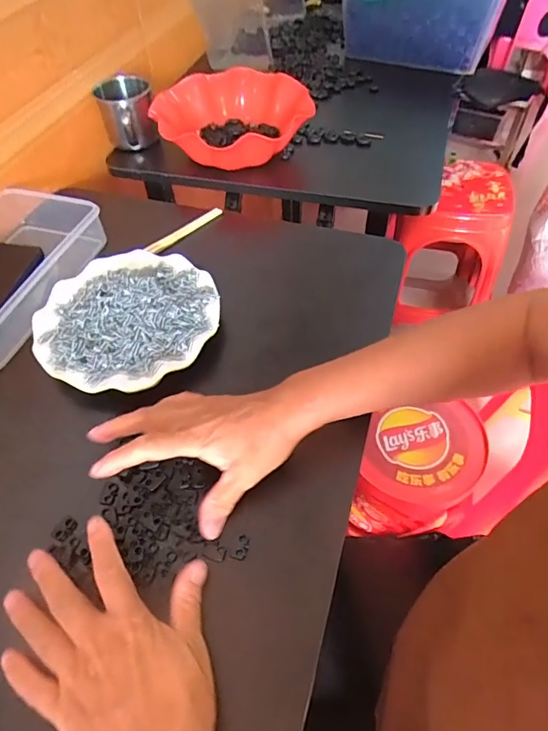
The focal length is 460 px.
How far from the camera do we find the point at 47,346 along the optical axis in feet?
1.450

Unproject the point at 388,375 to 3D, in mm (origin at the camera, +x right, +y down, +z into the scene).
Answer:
(94, 8, 371)

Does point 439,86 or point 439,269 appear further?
point 439,269

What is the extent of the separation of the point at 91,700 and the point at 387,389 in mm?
287

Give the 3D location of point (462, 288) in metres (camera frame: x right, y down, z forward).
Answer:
(0.644, -0.263, 1.552)

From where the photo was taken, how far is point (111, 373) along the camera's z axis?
1.387 ft

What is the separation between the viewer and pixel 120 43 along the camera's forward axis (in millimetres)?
741

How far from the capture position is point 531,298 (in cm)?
36.2

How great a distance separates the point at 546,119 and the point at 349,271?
2.297m

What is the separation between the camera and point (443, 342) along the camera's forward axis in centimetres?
36.6

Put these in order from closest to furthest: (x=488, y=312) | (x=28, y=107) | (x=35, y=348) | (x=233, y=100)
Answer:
(x=488, y=312) < (x=35, y=348) < (x=28, y=107) < (x=233, y=100)

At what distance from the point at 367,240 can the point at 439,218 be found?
0.651 meters

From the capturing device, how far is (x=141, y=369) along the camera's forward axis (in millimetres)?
427

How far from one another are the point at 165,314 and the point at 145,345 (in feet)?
0.125

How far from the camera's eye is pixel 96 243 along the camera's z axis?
579mm

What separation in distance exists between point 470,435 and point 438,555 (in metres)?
0.406

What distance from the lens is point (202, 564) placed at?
324 millimetres

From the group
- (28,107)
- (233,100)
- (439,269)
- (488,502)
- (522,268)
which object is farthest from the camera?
(439,269)

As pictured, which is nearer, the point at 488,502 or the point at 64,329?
the point at 64,329

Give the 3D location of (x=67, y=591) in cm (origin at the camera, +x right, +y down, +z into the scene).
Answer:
(-13.8, 15.2, 30.6)

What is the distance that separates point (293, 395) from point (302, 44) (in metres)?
0.876

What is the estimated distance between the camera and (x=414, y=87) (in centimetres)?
88.6

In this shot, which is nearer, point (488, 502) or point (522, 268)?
point (488, 502)
